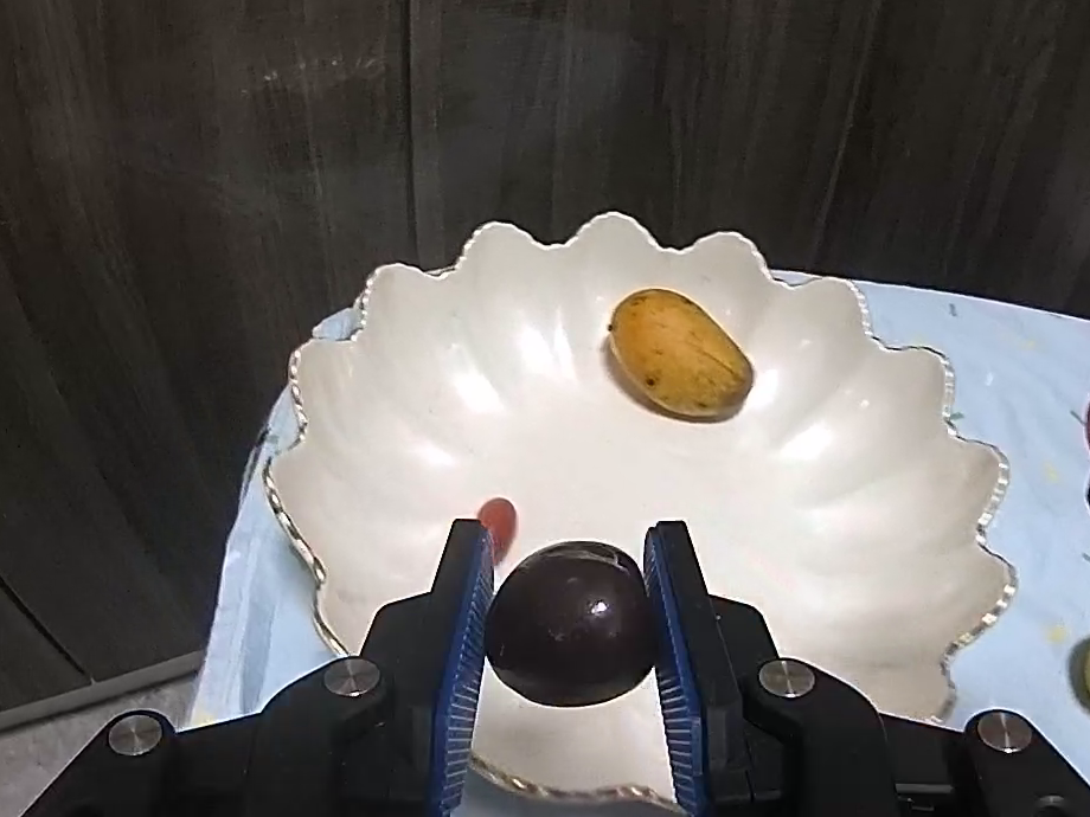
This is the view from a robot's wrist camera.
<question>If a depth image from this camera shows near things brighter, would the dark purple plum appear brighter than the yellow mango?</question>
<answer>Yes</answer>
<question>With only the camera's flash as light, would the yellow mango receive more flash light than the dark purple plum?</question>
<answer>No</answer>
